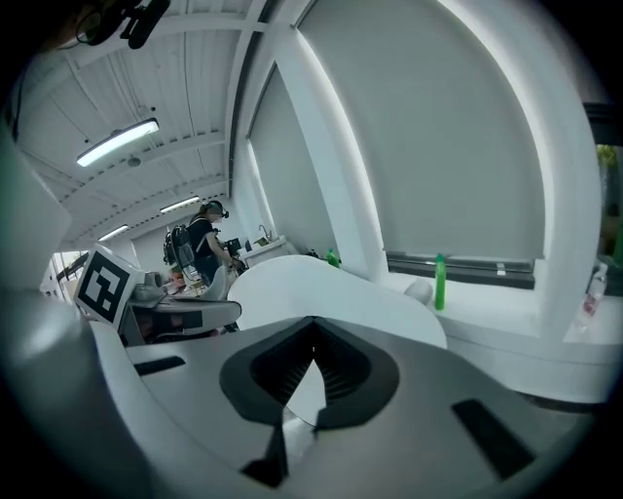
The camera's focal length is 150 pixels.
The 3D distance between the tub located at (312, 284) and the person located at (204, 244) comes to 1.07 metres.
Looking at point (317, 198) and point (442, 235), the one further back is point (317, 198).
In camera coordinates, the tub located at (312, 284) has a depth of 1.14 metres.
From the viewpoint, point (181, 190) is farther than point (189, 164) by approximately 0.59 metres.
Out of point (359, 157) and the person located at (204, 244), the one further from the camera is the person located at (204, 244).
Of point (271, 115) and point (220, 152), the one with the larger depth is point (220, 152).
A straight line from point (181, 190) to point (220, 152) would be 1.59 metres long.
